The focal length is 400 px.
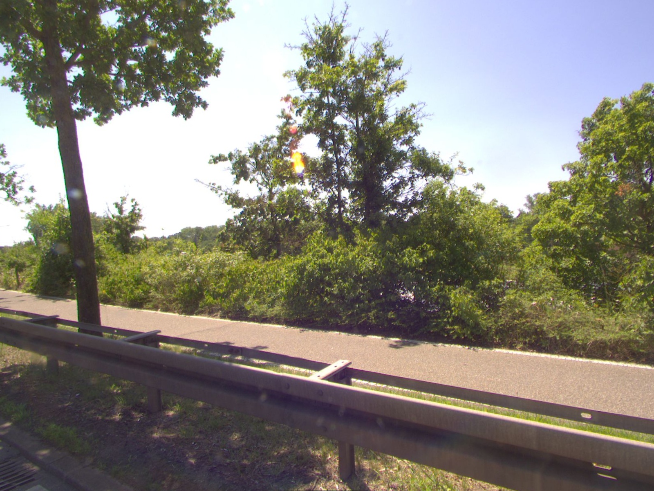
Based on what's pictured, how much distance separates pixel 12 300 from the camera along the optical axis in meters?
12.0

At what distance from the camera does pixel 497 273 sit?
7334 millimetres

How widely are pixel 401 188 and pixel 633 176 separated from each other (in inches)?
170

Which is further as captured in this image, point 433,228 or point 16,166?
point 16,166

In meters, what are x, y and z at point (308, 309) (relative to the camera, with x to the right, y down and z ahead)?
(-0.32, 1.08, 7.01)

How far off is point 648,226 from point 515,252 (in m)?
3.56

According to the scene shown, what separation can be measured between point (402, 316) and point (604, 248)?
15.4 feet

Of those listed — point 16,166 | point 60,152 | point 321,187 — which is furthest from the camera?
point 16,166

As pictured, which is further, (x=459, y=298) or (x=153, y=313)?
(x=153, y=313)

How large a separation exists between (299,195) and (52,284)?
30.7 feet

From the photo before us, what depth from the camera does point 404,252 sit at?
6395 mm

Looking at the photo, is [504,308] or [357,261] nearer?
[504,308]

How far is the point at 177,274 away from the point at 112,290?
2.40 m

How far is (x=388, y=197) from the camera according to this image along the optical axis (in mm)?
8206

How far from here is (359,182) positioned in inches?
352

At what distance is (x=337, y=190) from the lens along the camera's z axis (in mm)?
8648

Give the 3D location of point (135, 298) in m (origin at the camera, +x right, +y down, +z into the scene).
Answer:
(-4.87, 1.30, 10.15)

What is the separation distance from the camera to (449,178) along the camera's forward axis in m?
7.68

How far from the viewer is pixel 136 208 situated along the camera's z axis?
2055 centimetres

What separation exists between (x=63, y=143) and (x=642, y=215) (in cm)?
942

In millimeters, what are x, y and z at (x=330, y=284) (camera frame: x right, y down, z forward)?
(68, 730, 7800)

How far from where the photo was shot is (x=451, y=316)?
5.69m

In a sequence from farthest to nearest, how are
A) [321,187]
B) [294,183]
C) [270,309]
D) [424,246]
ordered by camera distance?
[294,183]
[321,187]
[270,309]
[424,246]
